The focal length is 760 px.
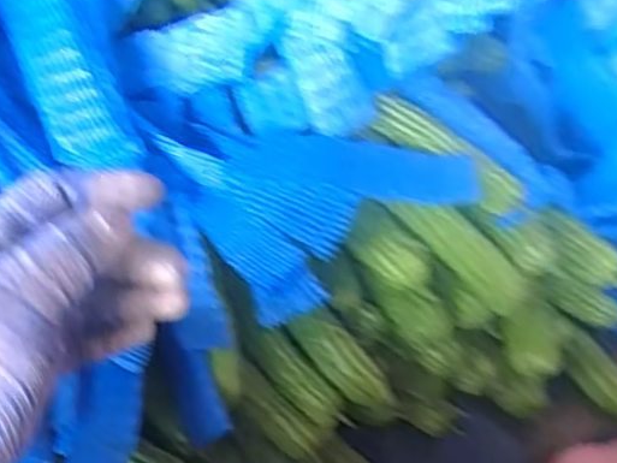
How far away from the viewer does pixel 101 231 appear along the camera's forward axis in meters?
0.27

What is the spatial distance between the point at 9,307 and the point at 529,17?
3.000ft

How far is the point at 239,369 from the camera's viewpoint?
2.305ft

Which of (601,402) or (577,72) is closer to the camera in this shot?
(601,402)

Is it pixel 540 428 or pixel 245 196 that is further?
pixel 540 428

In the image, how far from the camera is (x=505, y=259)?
0.77 m

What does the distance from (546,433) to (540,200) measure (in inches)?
9.94

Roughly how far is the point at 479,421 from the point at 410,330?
14.0cm

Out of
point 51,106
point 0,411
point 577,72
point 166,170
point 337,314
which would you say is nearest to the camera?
point 0,411

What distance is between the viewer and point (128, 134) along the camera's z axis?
0.62 m

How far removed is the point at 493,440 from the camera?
2.659 ft

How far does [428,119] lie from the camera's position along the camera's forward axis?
799 mm

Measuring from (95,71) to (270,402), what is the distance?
34.1cm

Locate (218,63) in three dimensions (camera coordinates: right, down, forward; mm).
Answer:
(-83, -149, 700)

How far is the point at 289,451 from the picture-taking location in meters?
0.71

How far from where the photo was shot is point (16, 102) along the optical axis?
594 millimetres

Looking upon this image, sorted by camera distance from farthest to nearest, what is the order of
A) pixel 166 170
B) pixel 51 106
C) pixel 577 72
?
pixel 577 72 > pixel 166 170 > pixel 51 106

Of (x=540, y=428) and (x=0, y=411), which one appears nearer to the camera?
(x=0, y=411)

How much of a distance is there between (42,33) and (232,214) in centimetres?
21.9

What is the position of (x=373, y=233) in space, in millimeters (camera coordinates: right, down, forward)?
(60, 4, 756)

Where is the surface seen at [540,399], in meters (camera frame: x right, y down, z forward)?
(0.241, 0.180, 0.831)

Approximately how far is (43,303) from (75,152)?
0.36 meters

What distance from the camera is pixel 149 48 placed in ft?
2.35
